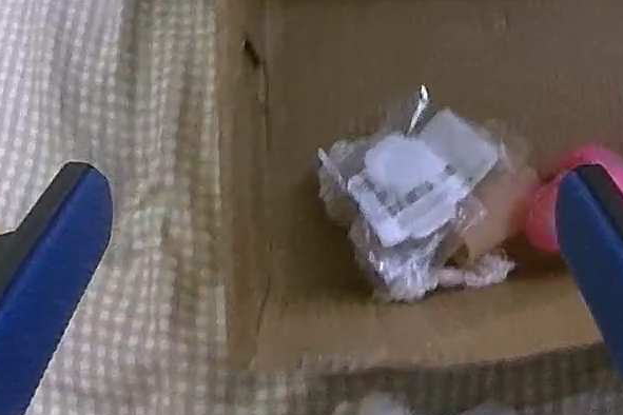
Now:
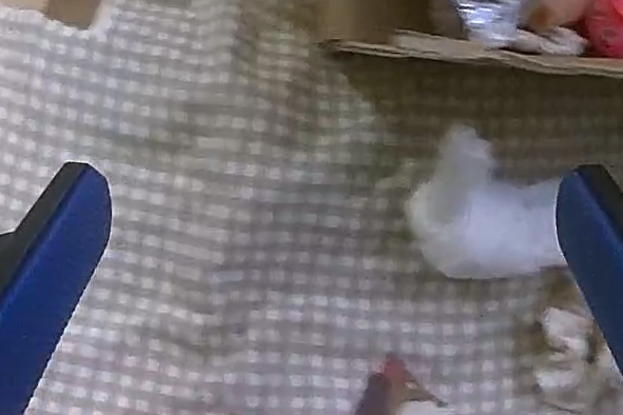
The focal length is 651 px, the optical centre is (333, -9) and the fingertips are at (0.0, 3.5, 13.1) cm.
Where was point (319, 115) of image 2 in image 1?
[256, 372]
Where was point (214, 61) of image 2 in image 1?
[155, 326]
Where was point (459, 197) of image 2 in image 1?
out of view
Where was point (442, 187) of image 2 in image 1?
out of view
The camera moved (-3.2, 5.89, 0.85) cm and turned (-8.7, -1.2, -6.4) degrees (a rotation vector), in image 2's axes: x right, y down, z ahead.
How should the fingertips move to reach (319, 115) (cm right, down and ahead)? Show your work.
Same point in image 1: (256, 372)
Lens distortion: too large to triangulate
Estimated depth ≈ 21.7 cm
Right of the camera = (x − centre x) × depth / focal length = (319 − 333) × 21.7 / 651 = -0.5 cm
Down from the camera = (y − centre y) × depth / focal length = (115 − (-9)) × 21.7 / 651 = 4.1 cm
Offset = (right, down, depth) − fingertips = (-0.5, 4.1, 21.7) − (0.0, 3.5, 13.1) = (-0.5, 0.6, 8.6) cm
Is that point where the fingertips would close? no
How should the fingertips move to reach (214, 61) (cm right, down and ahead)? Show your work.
Same point in image 1: (155, 326)
Lens distortion: too large to triangulate
Estimated depth ≈ 22.2 cm
Right of the camera = (x − centre x) × depth / focal length = (214 − 333) × 22.2 / 651 = -4.1 cm
Down from the camera = (y − centre y) × depth / focal length = (61 − (-9)) × 22.2 / 651 = 2.4 cm
Offset = (right, down, depth) − fingertips = (-4.1, 2.4, 22.2) − (0.0, 3.5, 13.1) = (-4.1, -1.1, 9.1) cm
Is that point where the fingertips would close? no
